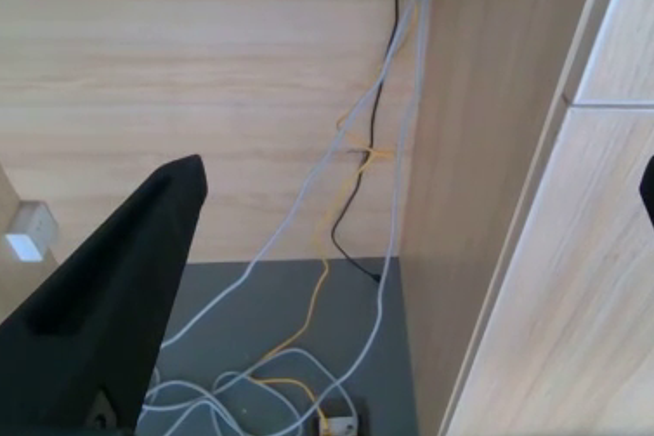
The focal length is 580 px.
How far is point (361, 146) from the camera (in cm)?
105.2
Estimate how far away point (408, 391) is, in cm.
110.2
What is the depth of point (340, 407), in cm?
107.7
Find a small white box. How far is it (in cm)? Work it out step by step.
Pixel: (33, 230)
Opposite edges: (19, 259), (46, 204)
Apparent span = √((46 − 19)² + (259 − 204)²) = 61 px
True span ≈ 10.7 cm
Depth = focal length × true span ÷ apparent span = 580 × 10.7 ÷ 61 = 101.7 cm
